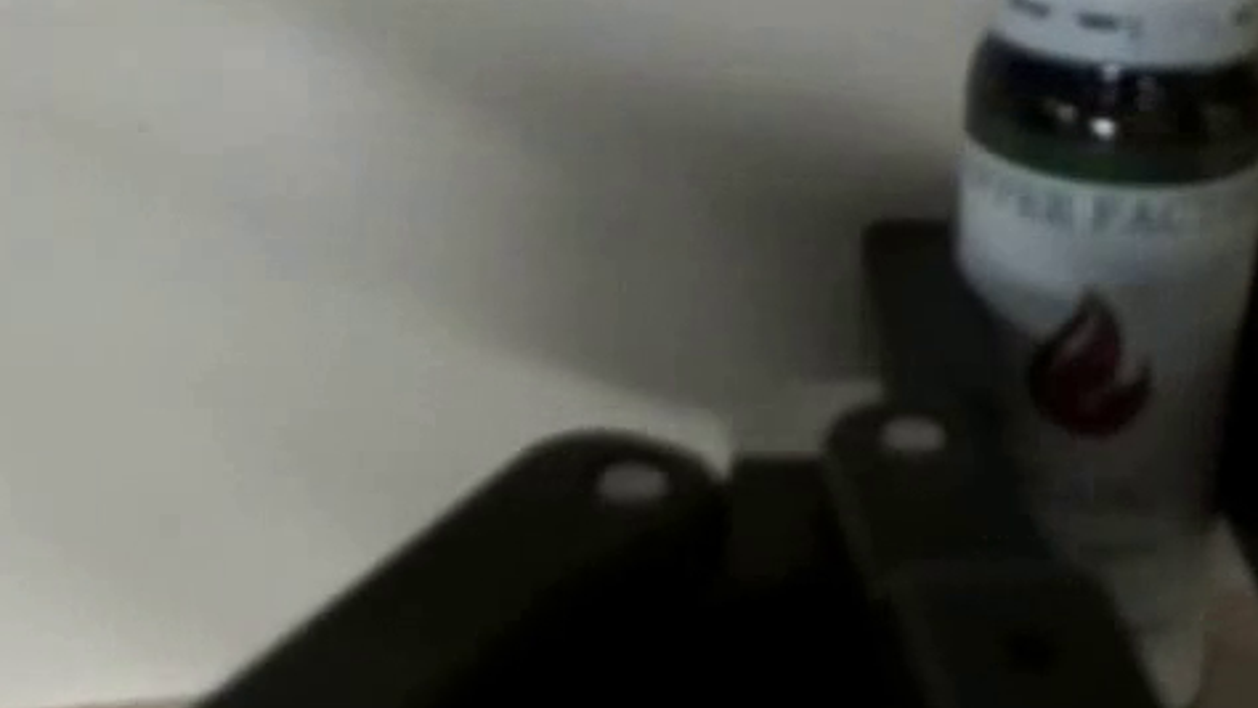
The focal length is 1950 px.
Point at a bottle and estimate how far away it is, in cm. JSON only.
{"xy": [1113, 239], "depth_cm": 14.5}
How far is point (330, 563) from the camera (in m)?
0.183
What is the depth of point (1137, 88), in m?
0.143
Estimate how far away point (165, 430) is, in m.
0.177
